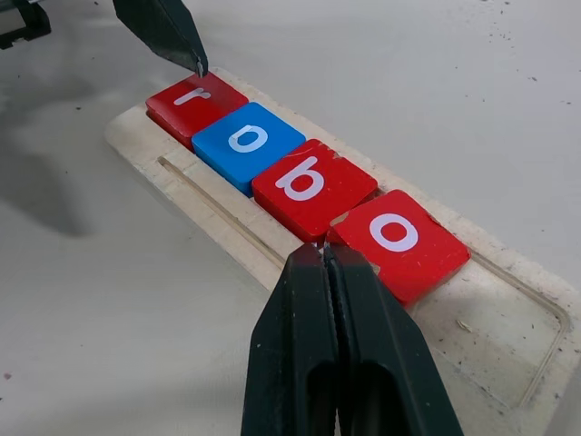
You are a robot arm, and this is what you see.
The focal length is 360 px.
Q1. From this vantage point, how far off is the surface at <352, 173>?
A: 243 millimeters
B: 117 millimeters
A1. B

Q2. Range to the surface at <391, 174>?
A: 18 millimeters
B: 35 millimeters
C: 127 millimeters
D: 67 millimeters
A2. C

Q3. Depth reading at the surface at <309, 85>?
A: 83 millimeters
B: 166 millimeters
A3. B

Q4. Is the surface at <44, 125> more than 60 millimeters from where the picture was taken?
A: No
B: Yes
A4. B

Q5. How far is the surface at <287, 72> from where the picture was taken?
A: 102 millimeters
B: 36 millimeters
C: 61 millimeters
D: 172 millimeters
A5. D

